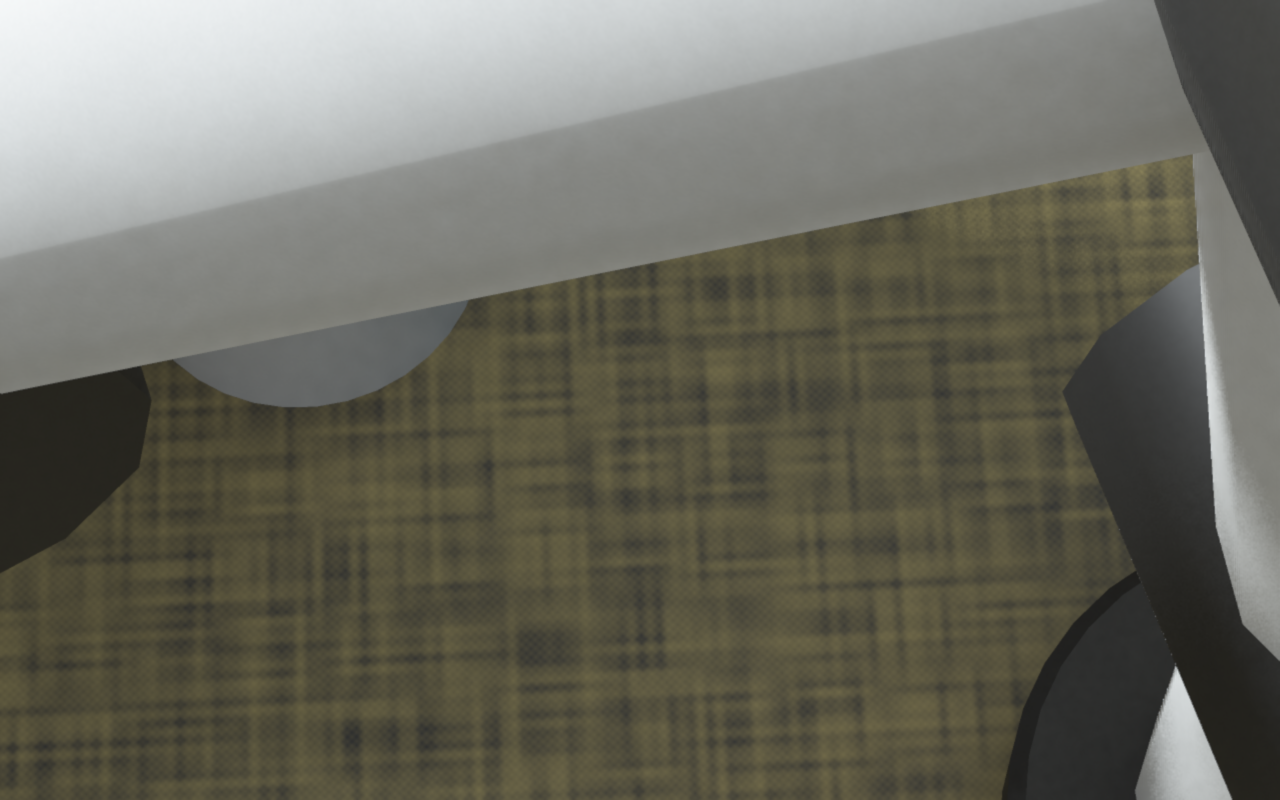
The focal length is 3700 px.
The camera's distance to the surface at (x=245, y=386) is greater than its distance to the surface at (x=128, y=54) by 45.4 cm.
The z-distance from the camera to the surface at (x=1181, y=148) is 40.9 cm.
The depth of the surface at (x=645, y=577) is 89.6 cm.
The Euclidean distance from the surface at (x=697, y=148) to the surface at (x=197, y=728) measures 48.9 cm.
